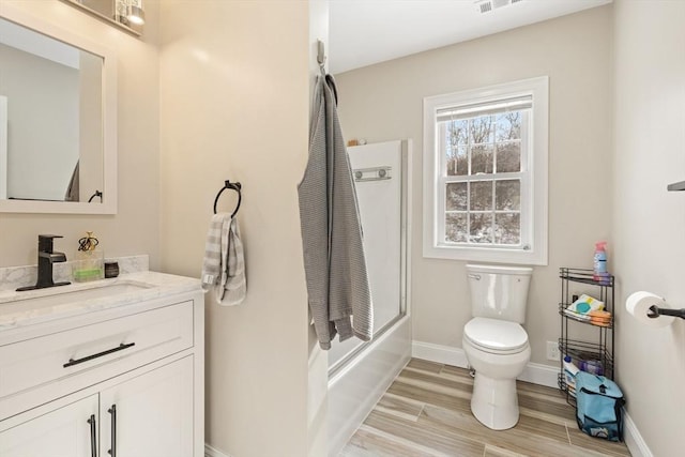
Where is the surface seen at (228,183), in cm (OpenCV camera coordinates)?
(-49, -19, 134)

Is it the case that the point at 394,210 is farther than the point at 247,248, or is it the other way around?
the point at 394,210

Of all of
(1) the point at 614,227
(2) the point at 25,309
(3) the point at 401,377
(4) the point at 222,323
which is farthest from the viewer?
(3) the point at 401,377

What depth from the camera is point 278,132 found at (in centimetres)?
128

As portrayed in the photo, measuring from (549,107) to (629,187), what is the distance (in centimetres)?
76

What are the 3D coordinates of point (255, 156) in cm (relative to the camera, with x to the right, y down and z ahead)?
(-37, -30, 134)

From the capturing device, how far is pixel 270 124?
130cm

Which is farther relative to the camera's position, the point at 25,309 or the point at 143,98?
the point at 143,98

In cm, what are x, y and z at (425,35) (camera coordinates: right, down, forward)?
(60, -140, 229)

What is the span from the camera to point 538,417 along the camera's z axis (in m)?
1.83

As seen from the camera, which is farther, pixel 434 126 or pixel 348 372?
pixel 434 126

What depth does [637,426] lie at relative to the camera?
1.51m

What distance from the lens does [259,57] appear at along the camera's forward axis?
131cm

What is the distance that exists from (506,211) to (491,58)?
1.11 m

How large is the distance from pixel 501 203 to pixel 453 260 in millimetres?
546

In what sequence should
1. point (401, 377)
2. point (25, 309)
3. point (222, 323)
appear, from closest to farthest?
point (25, 309) → point (222, 323) → point (401, 377)

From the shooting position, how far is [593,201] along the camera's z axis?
2.00 m

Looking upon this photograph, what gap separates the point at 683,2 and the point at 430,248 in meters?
1.76

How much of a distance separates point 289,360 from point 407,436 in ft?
2.94

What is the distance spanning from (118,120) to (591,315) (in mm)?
2758

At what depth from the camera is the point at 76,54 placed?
1373mm

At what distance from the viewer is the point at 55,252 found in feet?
4.34

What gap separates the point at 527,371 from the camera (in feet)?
7.27
